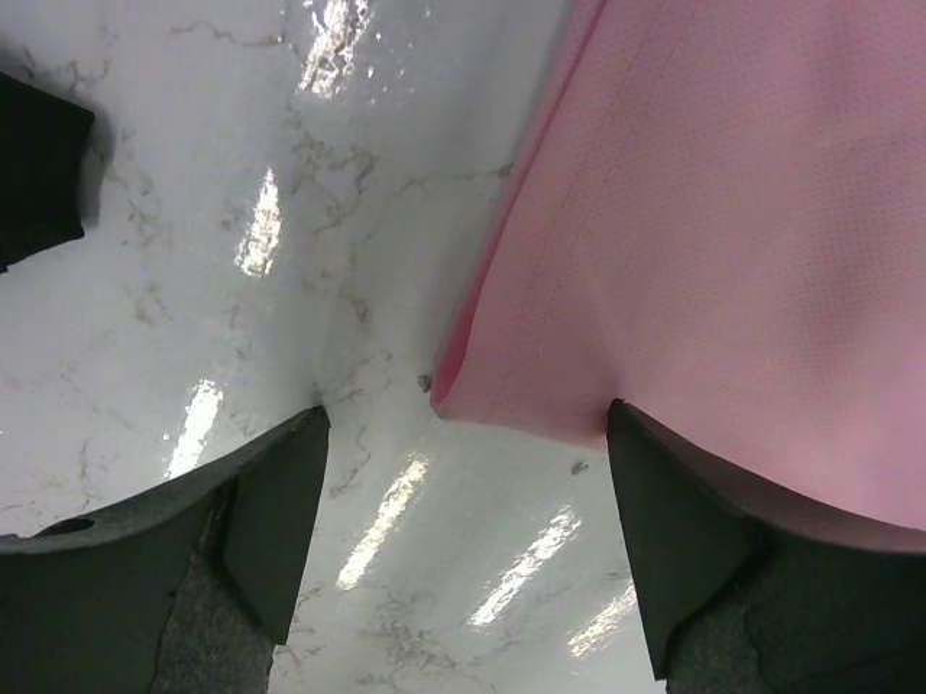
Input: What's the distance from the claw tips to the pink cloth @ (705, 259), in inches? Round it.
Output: roughly 3 in
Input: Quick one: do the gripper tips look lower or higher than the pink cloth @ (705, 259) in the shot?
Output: lower
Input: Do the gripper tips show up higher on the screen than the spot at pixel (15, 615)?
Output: yes
